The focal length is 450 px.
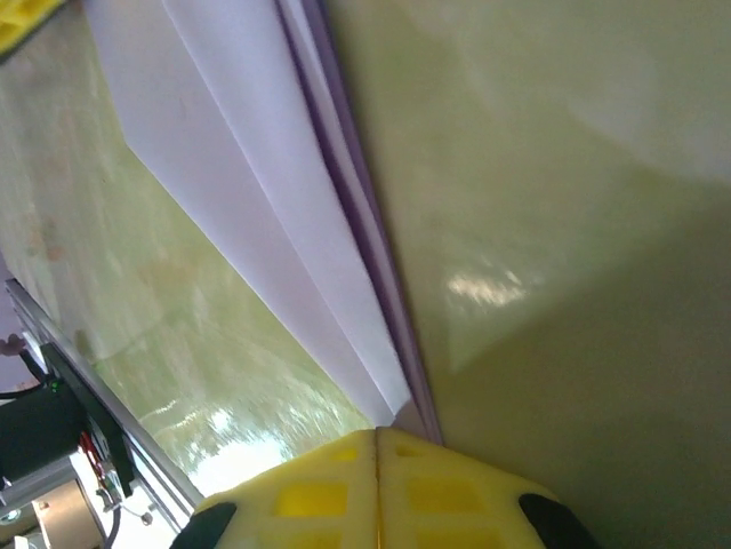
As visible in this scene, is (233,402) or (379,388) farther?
(233,402)

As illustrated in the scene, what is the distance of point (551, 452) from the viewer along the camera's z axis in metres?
0.065

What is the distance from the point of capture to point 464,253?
65 millimetres

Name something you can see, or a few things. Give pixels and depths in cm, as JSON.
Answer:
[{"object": "paper", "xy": [264, 219], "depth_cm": 9.8}]

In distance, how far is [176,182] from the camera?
12.6 centimetres

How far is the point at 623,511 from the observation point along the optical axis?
60mm

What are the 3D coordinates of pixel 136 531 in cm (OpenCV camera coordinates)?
(-19.0, 20.9, 35.9)

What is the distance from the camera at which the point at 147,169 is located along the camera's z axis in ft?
0.453

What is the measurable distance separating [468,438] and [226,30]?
8.8 cm

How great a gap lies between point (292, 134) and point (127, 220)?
0.114 metres

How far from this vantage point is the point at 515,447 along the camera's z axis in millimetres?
70

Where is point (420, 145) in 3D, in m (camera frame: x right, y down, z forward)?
(0.008, -0.019, 0.065)

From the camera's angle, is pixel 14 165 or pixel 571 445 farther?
pixel 14 165

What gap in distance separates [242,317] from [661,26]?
0.355ft

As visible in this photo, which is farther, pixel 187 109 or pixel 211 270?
pixel 211 270

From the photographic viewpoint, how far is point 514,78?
2.07 inches

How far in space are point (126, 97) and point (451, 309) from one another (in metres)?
0.122

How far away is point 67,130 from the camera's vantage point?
0.185 m
